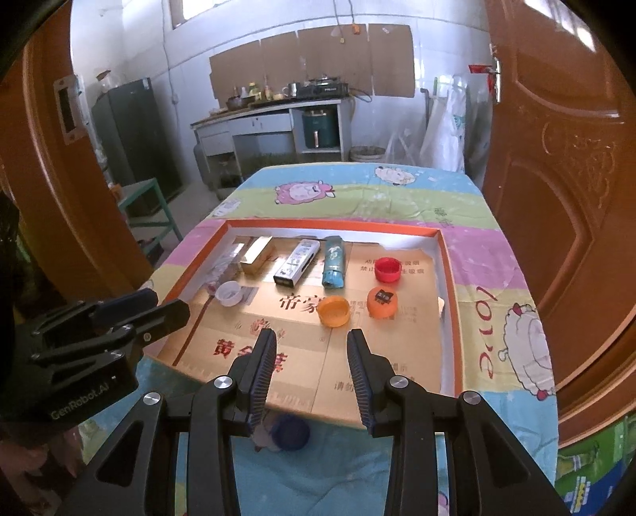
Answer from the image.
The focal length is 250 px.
point (350,107) range from camera = 59.8 in
point (263,244) range from camera = 12.3 in
point (170,120) range from camera = 79.3 in
